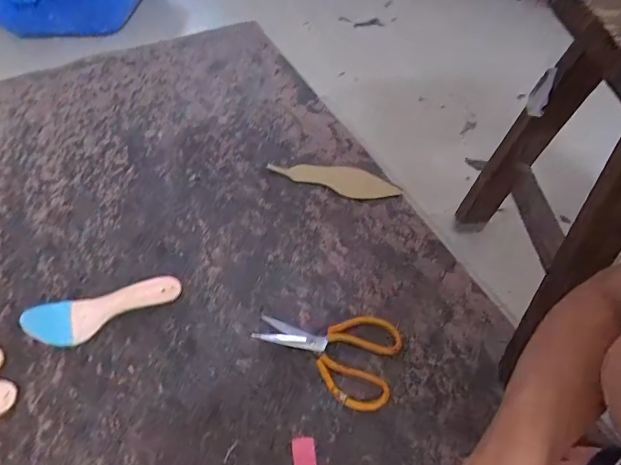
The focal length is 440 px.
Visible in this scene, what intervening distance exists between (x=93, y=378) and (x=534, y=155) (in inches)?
27.69

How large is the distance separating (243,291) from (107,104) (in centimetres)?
70.0

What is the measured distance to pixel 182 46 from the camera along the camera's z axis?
3.954ft

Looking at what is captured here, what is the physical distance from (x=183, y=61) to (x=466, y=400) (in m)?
1.073

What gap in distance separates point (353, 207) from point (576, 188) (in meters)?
0.368

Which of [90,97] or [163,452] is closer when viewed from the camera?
[163,452]

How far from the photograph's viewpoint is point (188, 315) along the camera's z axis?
0.702 metres

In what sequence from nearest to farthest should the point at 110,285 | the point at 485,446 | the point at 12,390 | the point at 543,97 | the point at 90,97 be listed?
1. the point at 485,446
2. the point at 543,97
3. the point at 12,390
4. the point at 110,285
5. the point at 90,97

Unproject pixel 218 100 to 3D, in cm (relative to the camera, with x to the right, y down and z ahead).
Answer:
(-22.7, -32.4, 109.3)

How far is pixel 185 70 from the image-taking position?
1.151 meters

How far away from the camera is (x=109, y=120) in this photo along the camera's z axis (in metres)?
1.062

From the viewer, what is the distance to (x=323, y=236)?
31.46 inches

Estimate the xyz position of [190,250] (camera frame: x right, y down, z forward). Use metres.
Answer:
(-0.214, 0.033, 0.795)

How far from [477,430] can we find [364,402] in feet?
0.486

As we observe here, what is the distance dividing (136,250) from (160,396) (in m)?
0.280

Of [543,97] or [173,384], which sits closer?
[543,97]

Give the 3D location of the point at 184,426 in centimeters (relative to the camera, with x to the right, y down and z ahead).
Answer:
(-16.7, 25.8, 59.1)

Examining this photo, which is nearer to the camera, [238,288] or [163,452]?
[163,452]

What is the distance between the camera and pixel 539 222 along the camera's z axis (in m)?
0.560

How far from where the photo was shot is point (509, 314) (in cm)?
69.6

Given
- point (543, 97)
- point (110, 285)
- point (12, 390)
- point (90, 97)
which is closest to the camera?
point (543, 97)

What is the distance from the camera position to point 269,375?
2.058ft

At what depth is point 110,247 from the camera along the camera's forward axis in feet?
2.616
